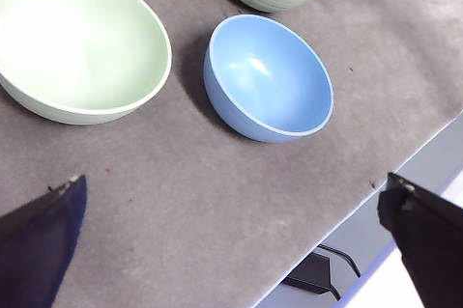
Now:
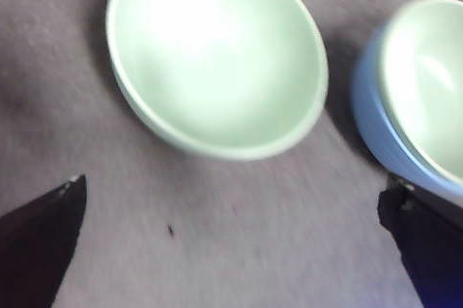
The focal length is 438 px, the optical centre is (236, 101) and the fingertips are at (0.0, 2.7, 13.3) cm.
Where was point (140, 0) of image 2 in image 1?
[8, 12]
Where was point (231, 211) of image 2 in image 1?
[104, 172]
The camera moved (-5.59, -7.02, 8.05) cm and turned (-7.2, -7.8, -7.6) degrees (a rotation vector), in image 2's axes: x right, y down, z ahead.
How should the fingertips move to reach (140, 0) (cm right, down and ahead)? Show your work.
Same point in image 1: (8, 12)
Lens distortion: small
Without the rotation = (8, 12) rotated by (7.2, 7.8, 7.6) degrees = (89, -65)
Parallax in y = -65 - 0 = -65 px
Pixels from centre = -65 - 101 = -166 px
Depth = (focal length * move down - pixels from centre * move ahead) / parallax = (438 * (-7.02) - (-166) * 8.05) / (-65) = (-3074.76 - (-1336.3)) / (-65) = -1738.46 / (-65) = 26.7 cm
Right of the camera = (x - centre x) * depth / focal length = (140 - 236) * 26.7 / 438 = -5.9 cm
Down from the camera = (y - centre y) * depth / focal length = (0 - 101) * 26.7 / 438 = -6.2 cm
From the fingertips = (right, down, depth) - fingertips = (-5.9, -6.2, 26.7) - (0.0, 2.7, 13.3) = (-5.9, -8.9, 13.4) cm
Between the fingers? no
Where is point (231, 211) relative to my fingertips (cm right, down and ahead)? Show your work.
Same point in image 1: (104, 172)
Lens distortion: small
Without the rotation = (104, 172) rotated by (7.2, 7.8, 7.6) degrees = (163, 102)
Parallax in y = 102 - 211 = -109 px
Pixels from centre = 102 - 101 = 1 px
Depth = (focal length * move down - pixels from centre * move ahead) / parallax = (438 * (-7.02) - 1 * 8.05) / (-109) = (-3074.76 - 8.05) / (-109) = -3082.81 / (-109) = 28.3 cm
Right of the camera = (x - centre x) * depth / focal length = (231 - 236) * 28.3 / 438 = -0.3 cm
Down from the camera = (y - centre y) * depth / focal length = (211 - 101) * 28.3 / 438 = 7.1 cm
From the fingertips = (right, down, depth) - fingertips = (-0.3, 7.1, 28.3) - (0.0, 2.7, 13.3) = (-0.3, 4.4, 15.0) cm
Between the fingers? no
